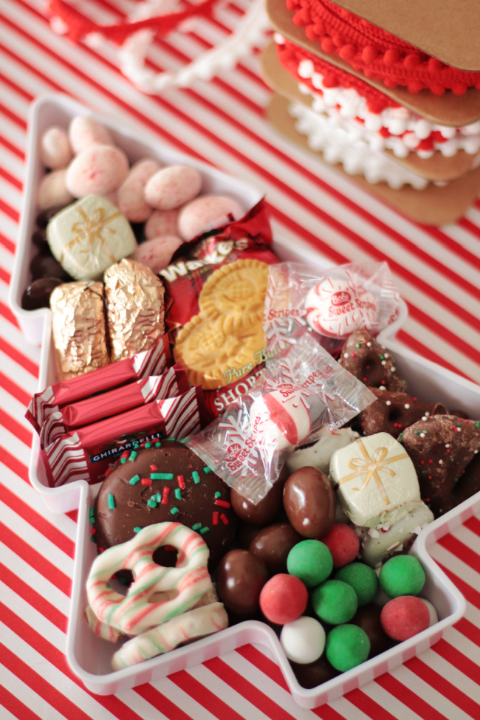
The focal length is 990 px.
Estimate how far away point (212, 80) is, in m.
0.52
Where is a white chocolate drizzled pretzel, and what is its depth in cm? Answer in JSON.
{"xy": [150, 578], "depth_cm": 34.3}
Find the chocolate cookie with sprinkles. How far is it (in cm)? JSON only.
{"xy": [163, 499], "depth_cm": 36.1}
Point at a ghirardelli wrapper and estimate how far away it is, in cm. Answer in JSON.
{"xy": [121, 437], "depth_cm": 37.6}
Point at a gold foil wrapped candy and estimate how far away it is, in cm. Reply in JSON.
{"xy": [133, 308], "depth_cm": 39.4}
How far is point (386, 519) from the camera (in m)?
0.36
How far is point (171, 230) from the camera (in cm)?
44.7
